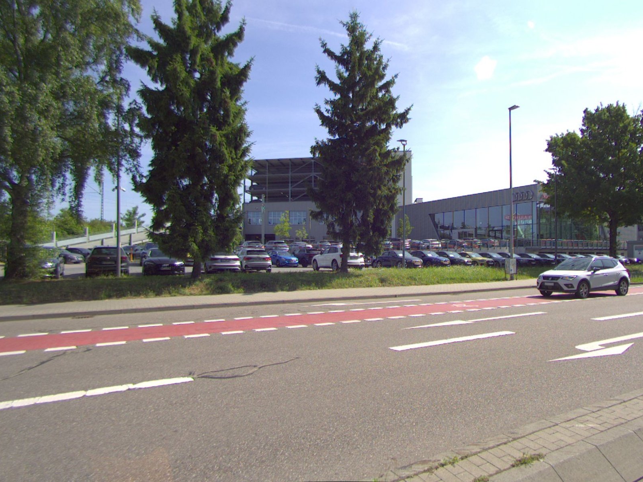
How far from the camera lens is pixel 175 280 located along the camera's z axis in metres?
16.0

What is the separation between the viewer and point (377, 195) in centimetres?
1955

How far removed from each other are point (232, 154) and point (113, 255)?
7900mm

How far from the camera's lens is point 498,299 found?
12890 millimetres

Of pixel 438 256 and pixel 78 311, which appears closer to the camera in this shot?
pixel 78 311

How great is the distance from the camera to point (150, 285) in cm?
1511

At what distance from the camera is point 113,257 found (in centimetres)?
1906

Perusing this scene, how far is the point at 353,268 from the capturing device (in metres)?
21.0

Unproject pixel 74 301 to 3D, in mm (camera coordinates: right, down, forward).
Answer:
(-7581, 1809, 12707)

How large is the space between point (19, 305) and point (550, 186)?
4003 centimetres

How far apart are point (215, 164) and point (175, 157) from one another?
1.40 meters

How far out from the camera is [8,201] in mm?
15931

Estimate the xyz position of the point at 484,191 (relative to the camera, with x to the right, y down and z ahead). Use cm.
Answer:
(2787, -814, 6616)

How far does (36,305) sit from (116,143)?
6.04 meters

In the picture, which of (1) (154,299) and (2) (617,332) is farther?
(1) (154,299)

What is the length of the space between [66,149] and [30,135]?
3.27ft

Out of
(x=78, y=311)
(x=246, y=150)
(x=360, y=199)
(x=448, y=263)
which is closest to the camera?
(x=78, y=311)

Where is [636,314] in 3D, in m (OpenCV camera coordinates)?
(7.67, 1.73, 9.15)

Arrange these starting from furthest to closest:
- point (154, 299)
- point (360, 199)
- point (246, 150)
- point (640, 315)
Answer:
1. point (360, 199)
2. point (246, 150)
3. point (154, 299)
4. point (640, 315)

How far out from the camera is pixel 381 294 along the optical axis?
15.9 meters

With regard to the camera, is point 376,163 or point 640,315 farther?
point 376,163

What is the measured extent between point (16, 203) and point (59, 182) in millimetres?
2427

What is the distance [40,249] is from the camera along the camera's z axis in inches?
655
